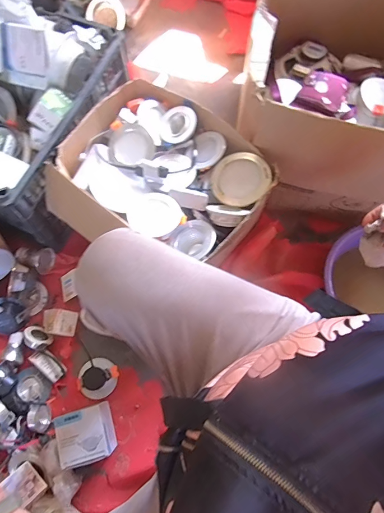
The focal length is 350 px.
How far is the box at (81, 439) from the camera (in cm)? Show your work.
Edge pixels: (57, 445), (115, 428)
Actual span ≈ 12.6 cm
Span in pixels = √((115 − 57)² + (445 − 428)²) = 60 px
Distance = focal length × actual span / span in pixels = 350 × 12.6 / 60 = 73.5 cm
